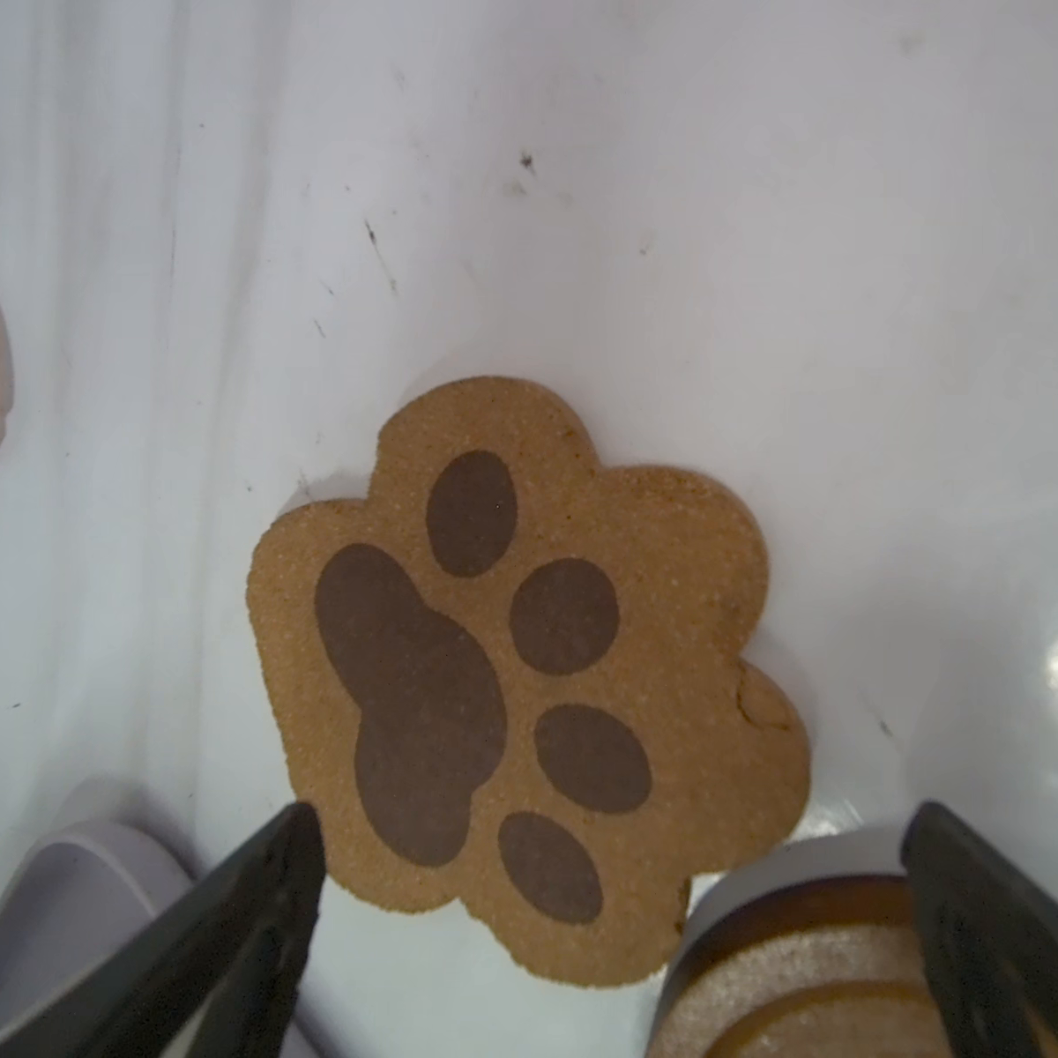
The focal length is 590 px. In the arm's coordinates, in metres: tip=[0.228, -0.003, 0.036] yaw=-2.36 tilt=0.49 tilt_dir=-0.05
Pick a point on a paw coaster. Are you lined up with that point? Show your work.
Paw coaster: pixel (544, 751)
Spot straight below the gripper: (638, 763)
Error right in the picture ≈ -0.021 m
Error up in the picture ≈ -0.001 m
Picture right, in the arm's axes = (cos(yaw), sin(yaw)) = (cos(-2.36), sin(-2.36)) = (-0.710, -0.704)
Picture up, in the arm's axes = (-sin(yaw), cos(yaw)) = (0.704, -0.710)
Move = error right * picture right + error up * picture up = -0.021 * (-0.710, -0.704) + (-0.001) * (0.704, -0.710) = (0.014, 0.015) m
Target = tip + move = (0.228, -0.003) + (0.014, 0.015) = (0.242, 0.012) m
Length of the move = sqrt(0.014^2 + 0.015^2) = 0.021 m
Lined up (within 0.02 m)? 0.021 >= 0.02, so no
